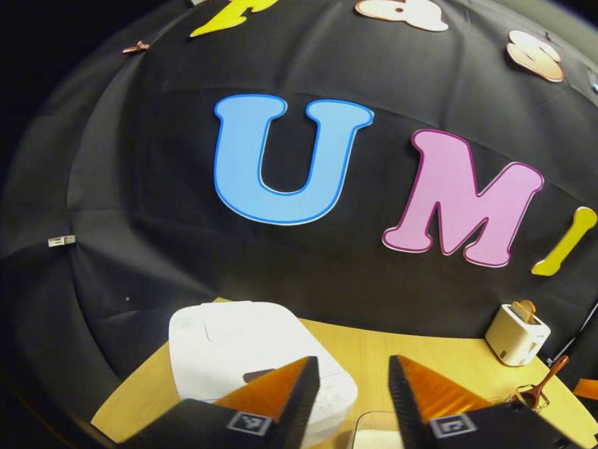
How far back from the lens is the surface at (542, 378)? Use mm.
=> 291 millimetres, roughly.
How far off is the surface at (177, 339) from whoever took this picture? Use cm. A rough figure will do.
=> 31 centimetres, roughly.
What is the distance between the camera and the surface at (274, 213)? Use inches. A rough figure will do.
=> The depth is 20 inches.
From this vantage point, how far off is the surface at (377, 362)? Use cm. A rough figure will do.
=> It's about 50 centimetres away.
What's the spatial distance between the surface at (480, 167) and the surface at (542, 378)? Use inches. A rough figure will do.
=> roughly 30 inches
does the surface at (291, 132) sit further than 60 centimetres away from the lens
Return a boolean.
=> false
